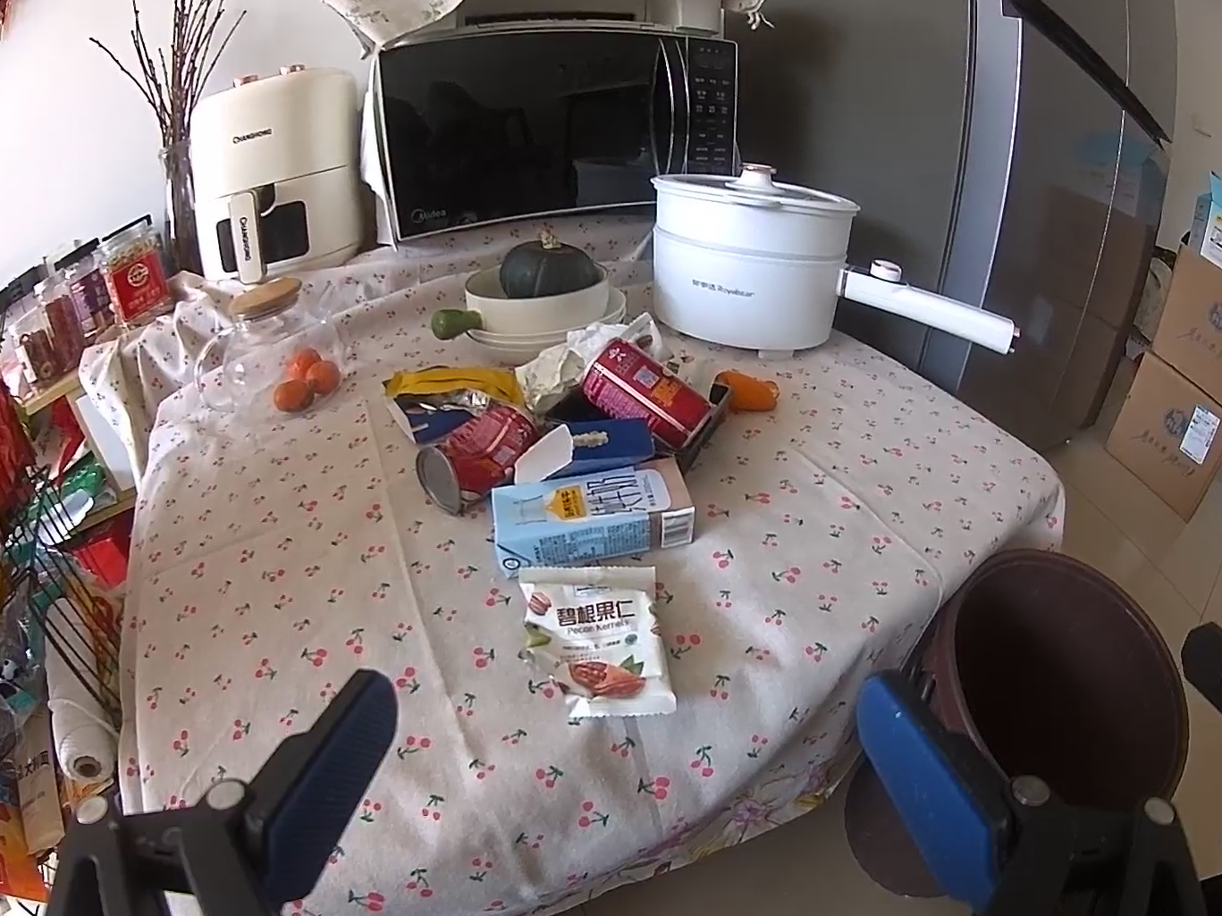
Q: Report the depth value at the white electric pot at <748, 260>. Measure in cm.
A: The camera is 48.8 centimeters from the white electric pot at <748, 260>.
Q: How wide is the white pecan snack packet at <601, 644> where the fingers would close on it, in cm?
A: I'd say 7.2 centimeters.
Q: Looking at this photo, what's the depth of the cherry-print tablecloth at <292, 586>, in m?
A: Roughly 0.319 meters from the viewpoint.
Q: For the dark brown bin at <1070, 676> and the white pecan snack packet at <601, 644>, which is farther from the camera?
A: The dark brown bin sits farther back.
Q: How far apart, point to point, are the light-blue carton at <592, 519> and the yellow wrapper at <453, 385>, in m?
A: I get 0.206 meters.
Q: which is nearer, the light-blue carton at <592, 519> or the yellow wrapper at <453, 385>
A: The light-blue carton, it seems.
